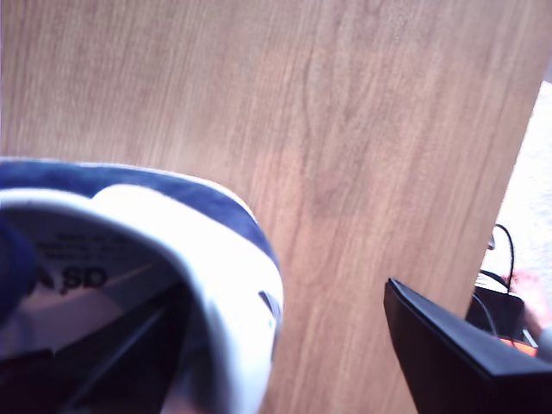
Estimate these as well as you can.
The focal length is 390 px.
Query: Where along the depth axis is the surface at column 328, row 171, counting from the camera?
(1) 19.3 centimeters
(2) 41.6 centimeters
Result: 1
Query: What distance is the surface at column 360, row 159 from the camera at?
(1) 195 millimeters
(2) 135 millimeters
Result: 1
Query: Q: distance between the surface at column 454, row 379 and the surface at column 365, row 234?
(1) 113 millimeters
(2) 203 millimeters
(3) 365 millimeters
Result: 1
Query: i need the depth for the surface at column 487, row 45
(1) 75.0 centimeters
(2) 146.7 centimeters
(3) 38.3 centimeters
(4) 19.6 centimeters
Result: 4
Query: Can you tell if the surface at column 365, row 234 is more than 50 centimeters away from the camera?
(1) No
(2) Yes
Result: 1
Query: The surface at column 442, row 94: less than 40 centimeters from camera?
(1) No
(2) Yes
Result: 2
